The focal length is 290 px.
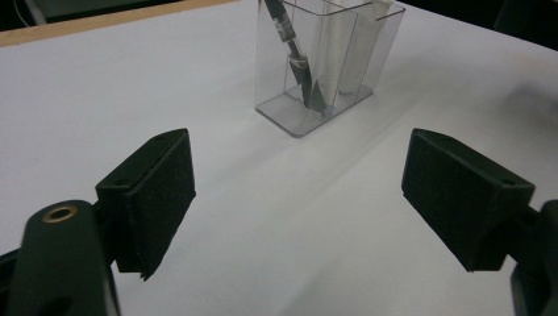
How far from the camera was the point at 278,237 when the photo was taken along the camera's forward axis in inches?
7.06

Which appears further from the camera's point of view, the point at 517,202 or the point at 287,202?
the point at 287,202

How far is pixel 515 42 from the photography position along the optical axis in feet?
1.50

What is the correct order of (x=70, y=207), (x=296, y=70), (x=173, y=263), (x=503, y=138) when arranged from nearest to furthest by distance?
1. (x=70, y=207)
2. (x=173, y=263)
3. (x=296, y=70)
4. (x=503, y=138)

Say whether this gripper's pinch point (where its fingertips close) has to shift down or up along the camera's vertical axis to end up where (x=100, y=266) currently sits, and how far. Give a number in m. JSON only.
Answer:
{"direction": "down", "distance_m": 0.018}

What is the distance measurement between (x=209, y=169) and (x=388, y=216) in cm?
13.3

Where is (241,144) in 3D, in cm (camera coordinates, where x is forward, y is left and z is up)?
(23.8, 3.1, 1.2)

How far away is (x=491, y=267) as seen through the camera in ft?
0.25

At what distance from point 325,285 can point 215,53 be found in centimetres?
29.4

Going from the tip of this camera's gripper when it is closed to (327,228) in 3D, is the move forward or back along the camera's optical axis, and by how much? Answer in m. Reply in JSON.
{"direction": "forward", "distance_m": 0.076}

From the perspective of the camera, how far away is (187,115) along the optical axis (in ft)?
0.85

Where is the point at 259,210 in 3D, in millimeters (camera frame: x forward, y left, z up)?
(193, 13, -35)

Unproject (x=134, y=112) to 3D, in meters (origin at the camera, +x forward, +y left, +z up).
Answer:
(0.255, 0.129, 0.041)

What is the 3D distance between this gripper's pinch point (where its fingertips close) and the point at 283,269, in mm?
83

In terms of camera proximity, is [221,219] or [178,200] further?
[221,219]

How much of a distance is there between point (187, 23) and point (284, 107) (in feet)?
0.86

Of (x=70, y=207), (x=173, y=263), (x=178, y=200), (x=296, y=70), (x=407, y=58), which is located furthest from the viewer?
(x=407, y=58)

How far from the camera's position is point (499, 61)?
1.313 ft

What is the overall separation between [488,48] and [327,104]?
0.36 m

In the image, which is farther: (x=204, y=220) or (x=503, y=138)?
(x=503, y=138)

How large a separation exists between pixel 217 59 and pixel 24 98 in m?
0.19

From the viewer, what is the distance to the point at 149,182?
73mm

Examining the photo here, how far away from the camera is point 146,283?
6.03 inches

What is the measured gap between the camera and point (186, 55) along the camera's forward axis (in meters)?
0.34

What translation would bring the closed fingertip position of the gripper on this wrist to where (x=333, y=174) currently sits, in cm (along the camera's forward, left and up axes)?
(11.1, -3.2, -1.1)

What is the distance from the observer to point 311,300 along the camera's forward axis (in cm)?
15.4

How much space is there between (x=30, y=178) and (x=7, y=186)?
1.3 cm
